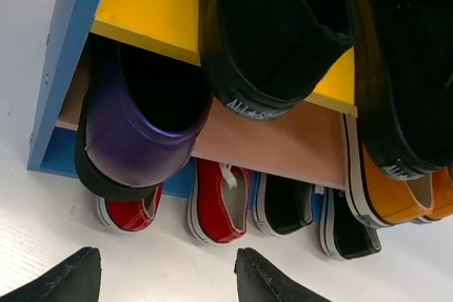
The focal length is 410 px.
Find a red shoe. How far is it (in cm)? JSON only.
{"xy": [219, 198], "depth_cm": 46.2}
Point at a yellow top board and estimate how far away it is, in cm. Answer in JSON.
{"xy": [146, 11], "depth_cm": 22.9}
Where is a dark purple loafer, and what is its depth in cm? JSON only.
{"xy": [146, 103], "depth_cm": 26.6}
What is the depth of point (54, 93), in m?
0.29
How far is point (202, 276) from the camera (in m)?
0.51
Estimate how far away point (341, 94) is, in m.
0.28
